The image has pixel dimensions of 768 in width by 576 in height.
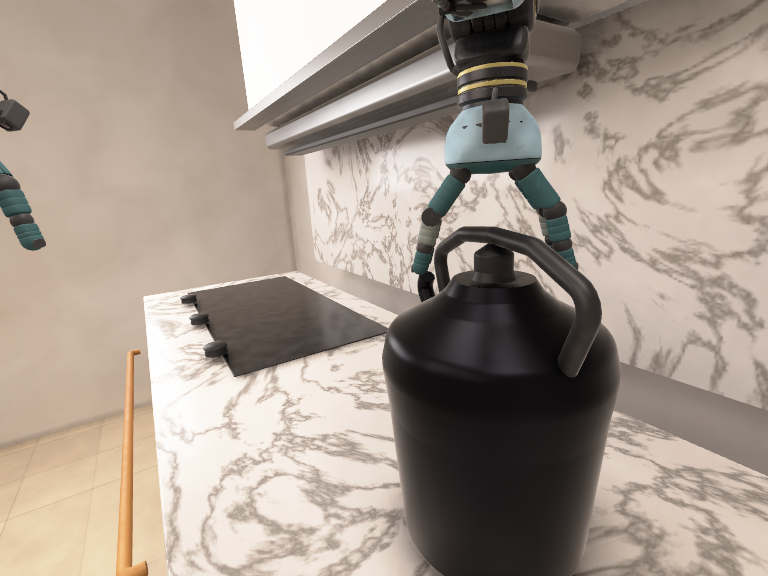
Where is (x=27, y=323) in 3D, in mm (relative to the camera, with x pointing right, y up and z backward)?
(-1940, -193, -2095)

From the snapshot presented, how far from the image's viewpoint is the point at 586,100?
739 mm

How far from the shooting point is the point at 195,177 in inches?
94.16

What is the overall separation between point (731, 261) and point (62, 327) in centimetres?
285.3

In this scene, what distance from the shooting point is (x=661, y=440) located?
1.793 feet

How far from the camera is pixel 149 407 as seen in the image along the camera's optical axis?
2461mm

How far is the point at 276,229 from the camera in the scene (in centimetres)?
272.0

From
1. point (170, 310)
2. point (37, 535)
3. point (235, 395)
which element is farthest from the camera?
point (37, 535)

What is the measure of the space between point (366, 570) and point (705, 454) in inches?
18.49

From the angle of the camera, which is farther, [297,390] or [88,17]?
[88,17]

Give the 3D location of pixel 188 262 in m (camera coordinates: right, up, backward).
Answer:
(-1.249, 0.163, -2.460)

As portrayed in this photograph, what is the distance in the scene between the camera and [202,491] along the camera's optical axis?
50.2 cm

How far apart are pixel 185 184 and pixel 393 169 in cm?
165.3

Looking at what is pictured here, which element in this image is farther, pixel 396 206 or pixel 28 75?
pixel 28 75

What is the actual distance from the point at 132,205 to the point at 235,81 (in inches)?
38.87

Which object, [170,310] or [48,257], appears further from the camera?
[48,257]

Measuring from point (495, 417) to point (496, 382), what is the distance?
2.6cm

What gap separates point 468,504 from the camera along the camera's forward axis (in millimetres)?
316

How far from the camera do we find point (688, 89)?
0.605m

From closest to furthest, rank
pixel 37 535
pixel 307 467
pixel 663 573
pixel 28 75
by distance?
pixel 663 573 → pixel 307 467 → pixel 37 535 → pixel 28 75

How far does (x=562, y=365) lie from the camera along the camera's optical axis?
0.912 feet

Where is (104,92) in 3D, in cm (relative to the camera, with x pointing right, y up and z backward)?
(-151.4, 105.9, -208.5)

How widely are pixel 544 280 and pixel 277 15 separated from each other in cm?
107.6
